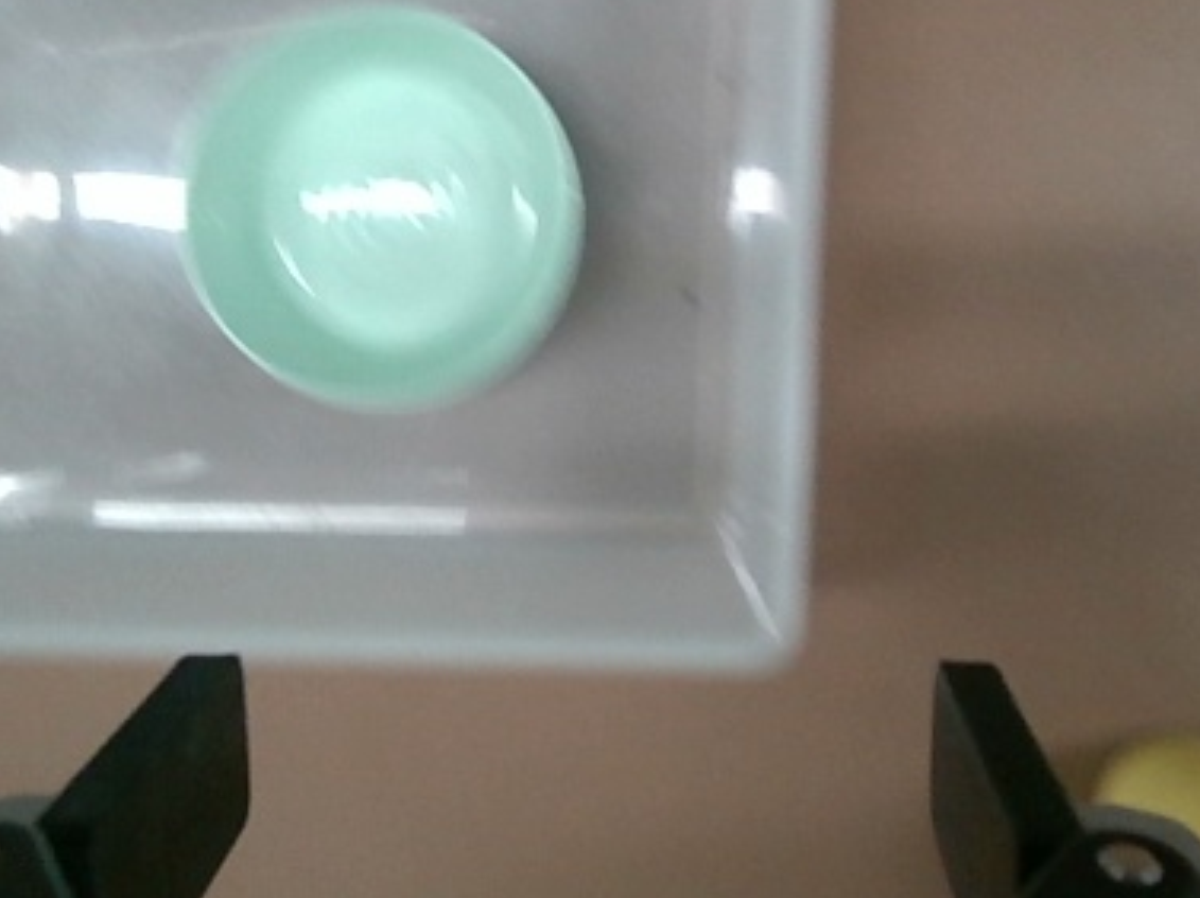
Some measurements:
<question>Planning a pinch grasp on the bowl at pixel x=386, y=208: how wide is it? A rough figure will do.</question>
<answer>Approx. 5 in.</answer>
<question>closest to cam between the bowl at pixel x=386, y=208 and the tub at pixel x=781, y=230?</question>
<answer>The tub.</answer>
